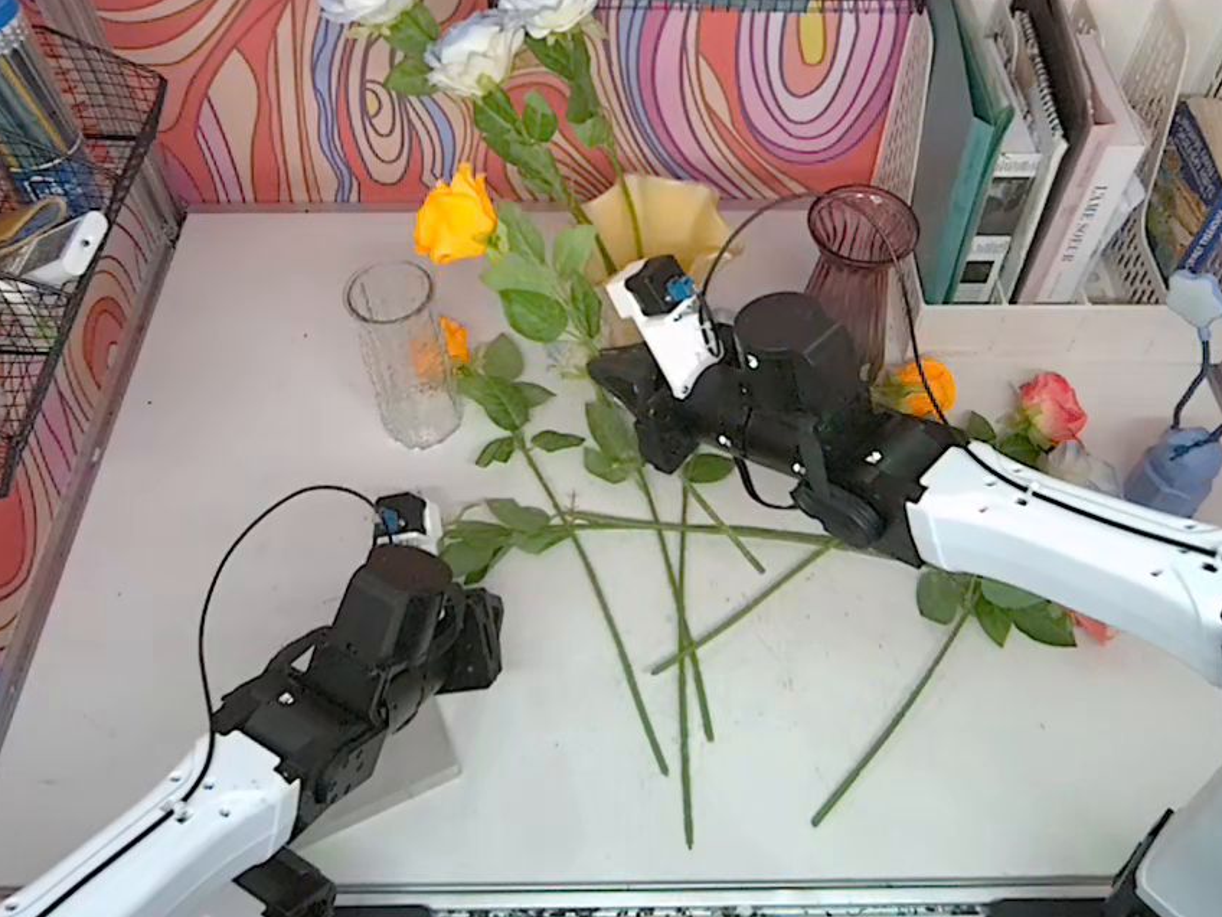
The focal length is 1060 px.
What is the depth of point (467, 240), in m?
0.76
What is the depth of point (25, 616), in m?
0.97
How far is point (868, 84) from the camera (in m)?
1.15
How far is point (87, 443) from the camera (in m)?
1.08
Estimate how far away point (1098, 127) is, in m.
0.87
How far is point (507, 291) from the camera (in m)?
0.77
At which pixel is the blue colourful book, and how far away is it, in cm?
(1201, 191), 101.8 cm
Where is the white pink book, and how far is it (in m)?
(1107, 154), 0.893 m
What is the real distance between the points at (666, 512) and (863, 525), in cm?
38.2
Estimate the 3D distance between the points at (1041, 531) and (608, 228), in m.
0.48
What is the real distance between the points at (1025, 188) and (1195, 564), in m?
0.51
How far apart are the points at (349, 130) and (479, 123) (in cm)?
40.8
